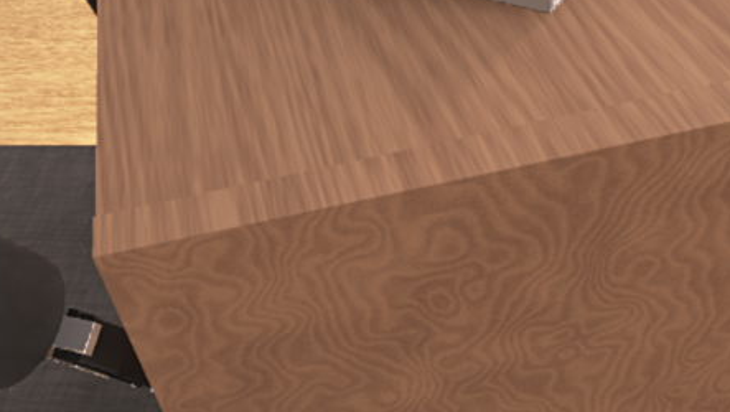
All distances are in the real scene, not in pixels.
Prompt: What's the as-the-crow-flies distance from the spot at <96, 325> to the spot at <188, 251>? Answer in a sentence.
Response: The real-world distance between the spot at <96, 325> and the spot at <188, 251> is approximately 206 millimeters.

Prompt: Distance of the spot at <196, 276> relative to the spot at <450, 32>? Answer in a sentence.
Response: The actual distance between the spot at <450, 32> and the spot at <196, 276> is close to 127 millimeters.

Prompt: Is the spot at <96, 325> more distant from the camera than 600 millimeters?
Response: Nope

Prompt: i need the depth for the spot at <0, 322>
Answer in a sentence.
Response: The camera sees the spot at <0, 322> at a depth of 389 millimeters.

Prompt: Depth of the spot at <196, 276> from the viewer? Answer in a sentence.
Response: The spot at <196, 276> sits 244 millimeters from the camera.

